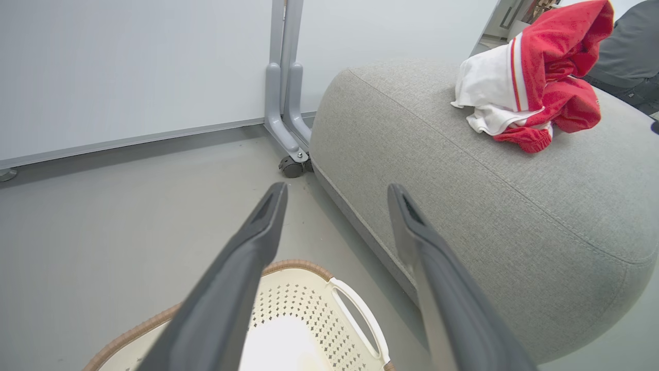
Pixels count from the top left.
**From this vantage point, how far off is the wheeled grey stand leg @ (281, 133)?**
0.713 m.

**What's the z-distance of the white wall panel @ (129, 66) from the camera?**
0.484 m.

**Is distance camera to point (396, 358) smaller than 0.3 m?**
Nope.

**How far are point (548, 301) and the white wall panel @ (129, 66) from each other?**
0.763 m.

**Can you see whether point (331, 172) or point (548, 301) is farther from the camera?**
Point (331, 172).

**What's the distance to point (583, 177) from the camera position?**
0.293 m.

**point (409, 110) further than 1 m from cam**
Nope.

